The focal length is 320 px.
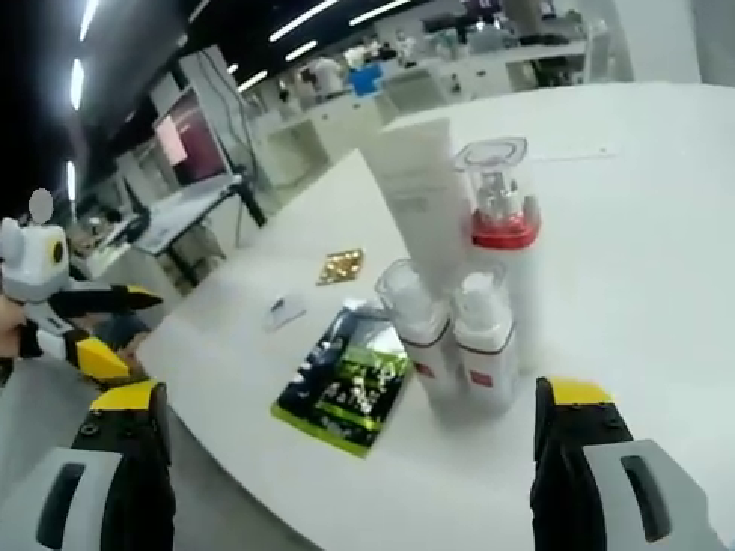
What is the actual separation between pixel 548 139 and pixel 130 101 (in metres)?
0.977

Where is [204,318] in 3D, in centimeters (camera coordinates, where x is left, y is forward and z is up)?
(27.4, 48.9, -7.8)

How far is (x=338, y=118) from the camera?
2637 millimetres

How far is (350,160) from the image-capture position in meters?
0.895

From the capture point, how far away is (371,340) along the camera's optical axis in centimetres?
31.0

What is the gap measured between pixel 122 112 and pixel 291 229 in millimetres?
619

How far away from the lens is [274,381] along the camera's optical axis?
12.56 inches

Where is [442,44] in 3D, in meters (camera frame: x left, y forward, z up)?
(-1.134, 3.623, 3.276)

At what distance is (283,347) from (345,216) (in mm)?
303

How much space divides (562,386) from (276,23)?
17.320ft

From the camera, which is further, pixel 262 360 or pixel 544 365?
pixel 262 360

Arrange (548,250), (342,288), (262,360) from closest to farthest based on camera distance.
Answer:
(548,250) < (262,360) < (342,288)

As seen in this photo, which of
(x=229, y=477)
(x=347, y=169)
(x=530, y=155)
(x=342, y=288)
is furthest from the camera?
(x=347, y=169)

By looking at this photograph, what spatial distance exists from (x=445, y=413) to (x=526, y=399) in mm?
62

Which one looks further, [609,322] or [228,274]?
[228,274]

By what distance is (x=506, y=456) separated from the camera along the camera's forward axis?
0.579ft

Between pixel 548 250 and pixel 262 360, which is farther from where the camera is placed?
pixel 262 360

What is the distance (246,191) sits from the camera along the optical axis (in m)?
0.826

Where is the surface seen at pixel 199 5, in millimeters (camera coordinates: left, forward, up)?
(1887, 2258, 3035)

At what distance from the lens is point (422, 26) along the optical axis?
3.649 meters

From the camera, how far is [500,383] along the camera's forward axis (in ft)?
0.570

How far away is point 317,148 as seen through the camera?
3230 mm

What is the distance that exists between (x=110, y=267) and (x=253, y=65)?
4015 mm
